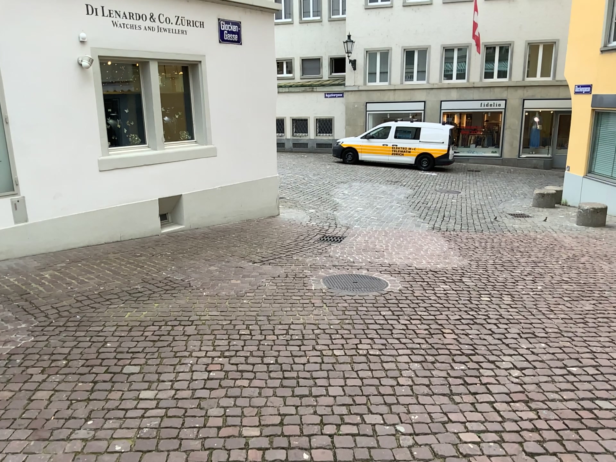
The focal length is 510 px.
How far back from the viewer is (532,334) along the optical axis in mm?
4066

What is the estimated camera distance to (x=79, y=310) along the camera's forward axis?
448 centimetres

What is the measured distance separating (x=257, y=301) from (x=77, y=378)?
1.92 meters

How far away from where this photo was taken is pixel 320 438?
2.64m

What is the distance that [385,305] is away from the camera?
476 cm

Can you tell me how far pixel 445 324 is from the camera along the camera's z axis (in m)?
4.28

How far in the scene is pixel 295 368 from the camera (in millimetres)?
3436

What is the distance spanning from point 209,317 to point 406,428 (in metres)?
2.15

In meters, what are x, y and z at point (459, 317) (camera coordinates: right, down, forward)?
(1.36, 0.75, 4.45)

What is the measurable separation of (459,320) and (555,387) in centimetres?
122

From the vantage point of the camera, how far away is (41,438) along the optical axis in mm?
2572

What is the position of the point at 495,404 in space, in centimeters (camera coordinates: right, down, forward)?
(113, 101, 300)

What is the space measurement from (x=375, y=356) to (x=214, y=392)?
3.90 ft

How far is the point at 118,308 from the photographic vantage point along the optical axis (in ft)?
15.0

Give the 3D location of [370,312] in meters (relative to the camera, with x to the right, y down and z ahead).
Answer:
(0.60, 0.73, 4.56)

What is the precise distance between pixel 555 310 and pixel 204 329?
312cm

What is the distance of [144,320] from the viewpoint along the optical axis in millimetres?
4281

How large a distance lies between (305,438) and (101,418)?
1.12m
